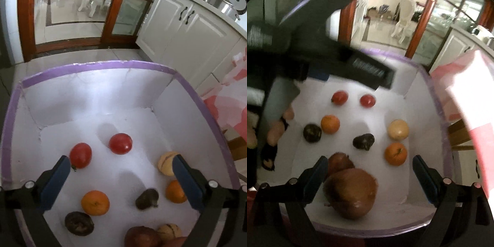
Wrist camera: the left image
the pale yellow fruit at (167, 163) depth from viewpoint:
21.4 cm.
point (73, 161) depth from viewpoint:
17.8 cm.
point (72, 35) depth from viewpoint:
112.9 cm.
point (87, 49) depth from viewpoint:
107.2 cm.
